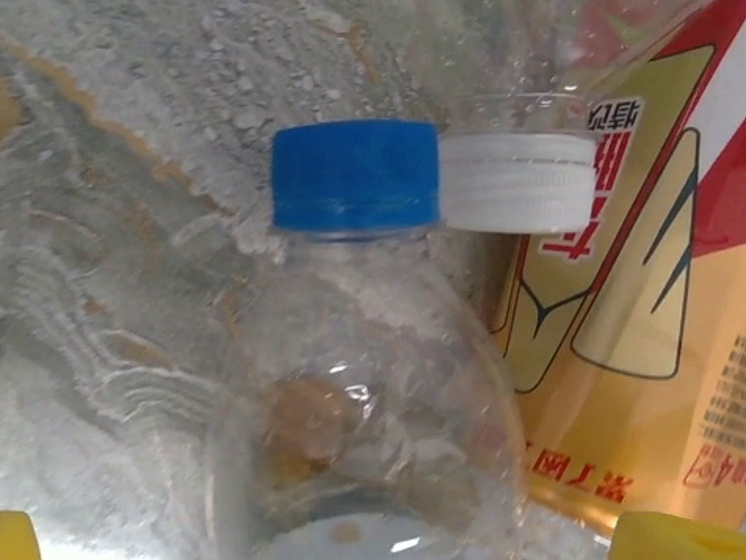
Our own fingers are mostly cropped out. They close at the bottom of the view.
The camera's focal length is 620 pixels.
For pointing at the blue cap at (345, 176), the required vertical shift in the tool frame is up.
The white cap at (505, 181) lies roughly 74 mm from the fingertips.
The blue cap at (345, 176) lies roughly 57 mm from the fingertips.
